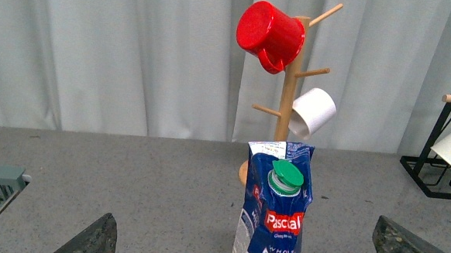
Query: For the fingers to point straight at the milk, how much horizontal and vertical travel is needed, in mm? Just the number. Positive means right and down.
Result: +45, +122
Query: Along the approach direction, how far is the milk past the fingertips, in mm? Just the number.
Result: 131
